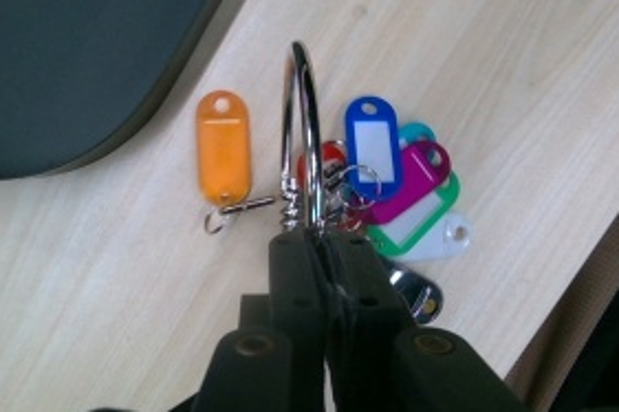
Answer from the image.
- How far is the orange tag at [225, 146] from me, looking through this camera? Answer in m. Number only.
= 0.201
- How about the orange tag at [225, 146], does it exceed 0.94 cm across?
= Yes.
